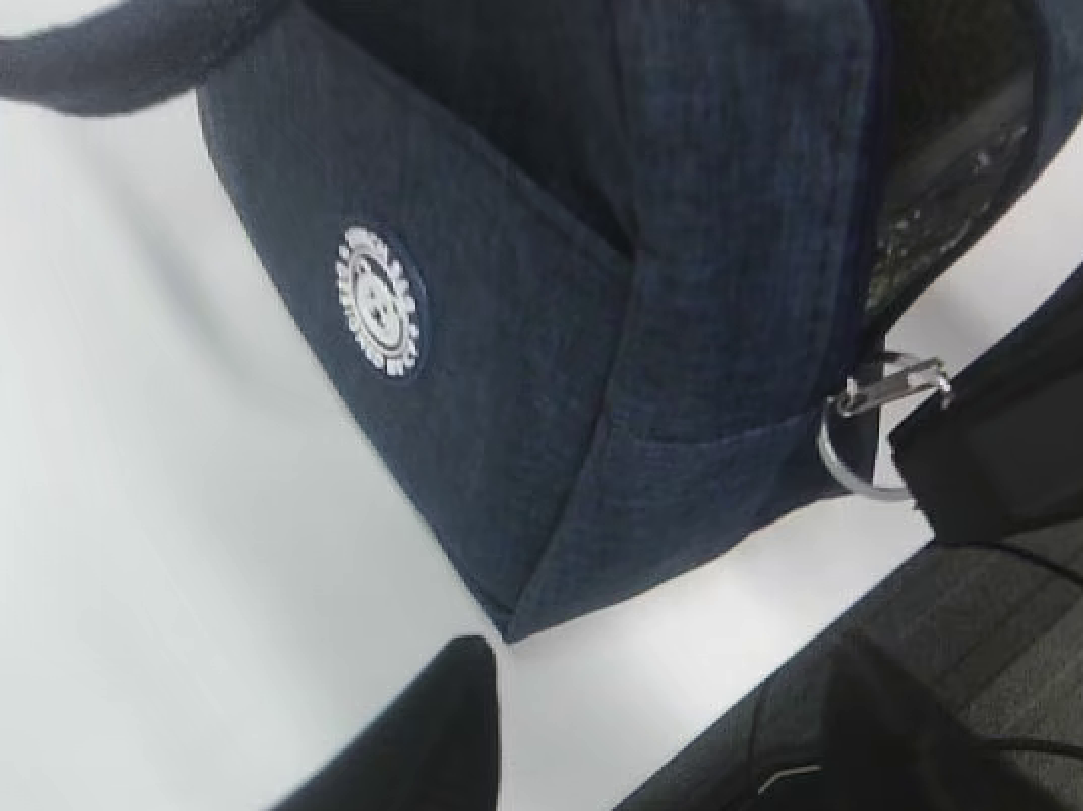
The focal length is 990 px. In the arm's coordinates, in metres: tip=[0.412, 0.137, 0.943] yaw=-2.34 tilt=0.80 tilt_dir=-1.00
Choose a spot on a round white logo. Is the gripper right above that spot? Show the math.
Round white logo: pixel (378, 297)
Where the gripper would land: (503, 801)
Gap right in the image: about -0.047 m
Gap up in the image: about 0.105 m
Image right, in the arm's axes = (cos(yaw), sin(yaw)) = (cos(-2.34), sin(-2.34)) = (-0.696, -0.718)
Image up, in the arm's axes = (-sin(yaw), cos(yaw)) = (0.718, -0.696)
Move = gap right * image right + gap up * image up = -0.047 * (-0.696, -0.718) + 0.105 * (0.718, -0.696) = (0.108, -0.039) m
Goal = tip + move = (0.412, 0.137) + (0.108, -0.039) = (0.520, 0.098) m
Distance to move = sqrt(0.108^2 + (-0.039)^2) = 0.115 m
Lined up (within 0.02 m)? 0.115 >= 0.02, so no
